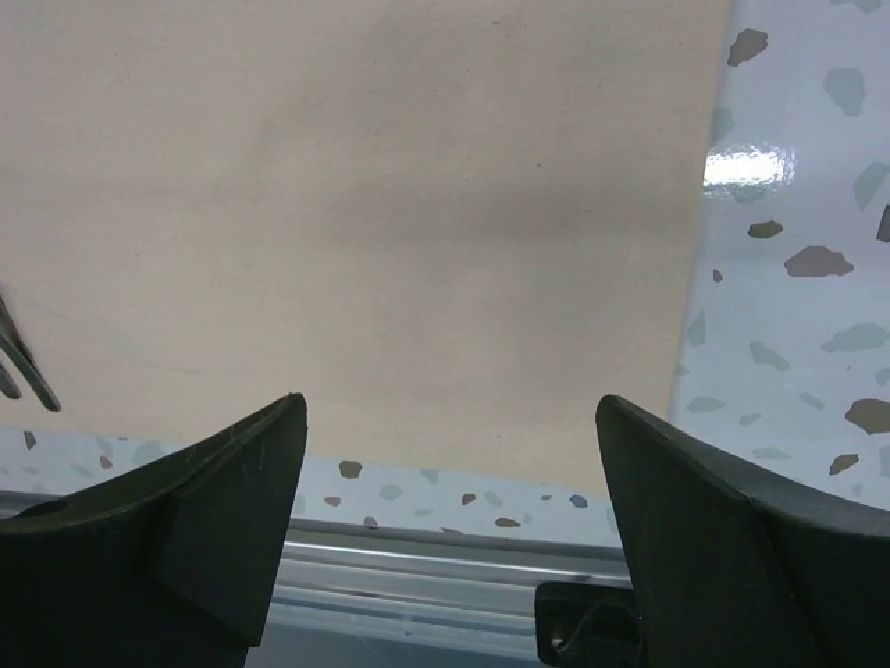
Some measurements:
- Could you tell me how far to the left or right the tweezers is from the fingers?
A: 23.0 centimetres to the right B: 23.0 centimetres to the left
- B: 23.0 centimetres to the left
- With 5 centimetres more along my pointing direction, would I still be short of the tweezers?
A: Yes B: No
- A: Yes
